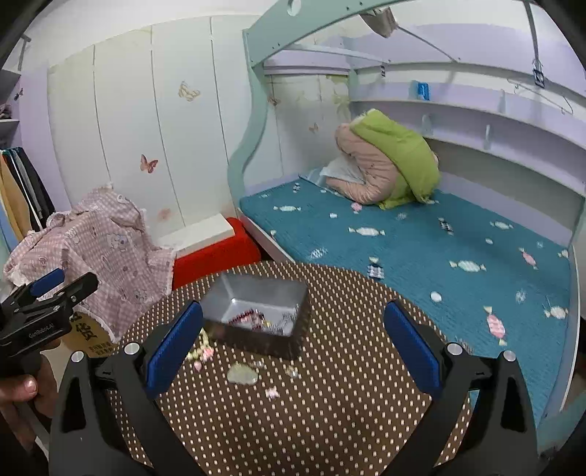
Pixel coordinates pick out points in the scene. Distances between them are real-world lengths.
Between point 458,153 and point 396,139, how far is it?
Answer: around 19 in
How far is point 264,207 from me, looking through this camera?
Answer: around 55 in
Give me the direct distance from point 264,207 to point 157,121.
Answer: around 35 in
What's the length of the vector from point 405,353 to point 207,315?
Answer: around 11 in
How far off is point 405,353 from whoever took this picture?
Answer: around 3 in
